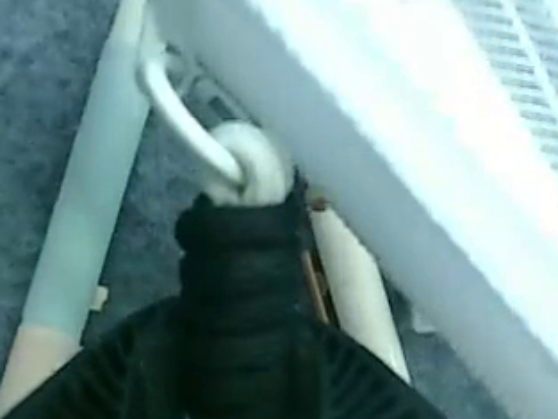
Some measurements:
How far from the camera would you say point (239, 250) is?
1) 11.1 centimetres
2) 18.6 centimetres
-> 1
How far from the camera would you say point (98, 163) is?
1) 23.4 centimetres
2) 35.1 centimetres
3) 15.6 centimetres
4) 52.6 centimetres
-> 3
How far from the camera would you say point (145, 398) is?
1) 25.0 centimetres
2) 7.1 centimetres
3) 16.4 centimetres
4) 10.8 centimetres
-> 4
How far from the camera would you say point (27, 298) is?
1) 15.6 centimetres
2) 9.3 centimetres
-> 1
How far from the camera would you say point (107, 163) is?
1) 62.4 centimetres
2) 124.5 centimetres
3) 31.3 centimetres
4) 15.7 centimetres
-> 4
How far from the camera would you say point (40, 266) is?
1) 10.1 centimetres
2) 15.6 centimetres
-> 2
